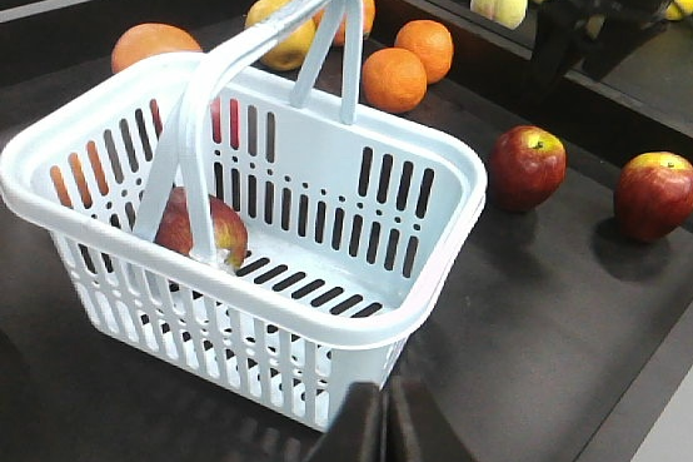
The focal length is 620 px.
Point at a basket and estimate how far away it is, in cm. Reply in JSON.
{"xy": [357, 199], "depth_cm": 47.6}
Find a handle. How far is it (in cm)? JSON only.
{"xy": [184, 135], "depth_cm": 27.2}
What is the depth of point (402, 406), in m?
0.103
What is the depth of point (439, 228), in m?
0.446
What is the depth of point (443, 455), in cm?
8.8
